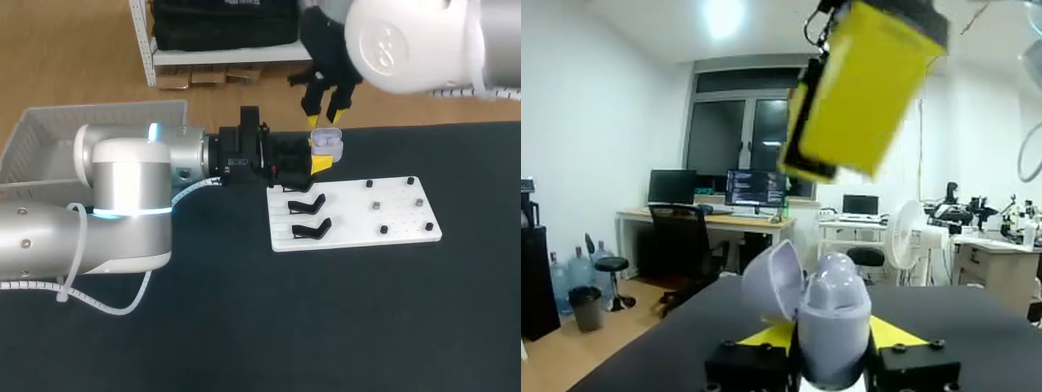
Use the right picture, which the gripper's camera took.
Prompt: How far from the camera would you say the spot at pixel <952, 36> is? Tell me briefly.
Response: Roughly 189 centimetres from the viewpoint.

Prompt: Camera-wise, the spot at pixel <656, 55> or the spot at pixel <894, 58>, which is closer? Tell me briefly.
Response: Closer: the spot at pixel <894, 58>

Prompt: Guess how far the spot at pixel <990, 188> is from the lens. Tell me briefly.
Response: 221 centimetres from the camera.

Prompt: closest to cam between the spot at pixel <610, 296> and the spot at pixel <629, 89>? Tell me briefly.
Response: Pretty sure it's the spot at pixel <610, 296>.

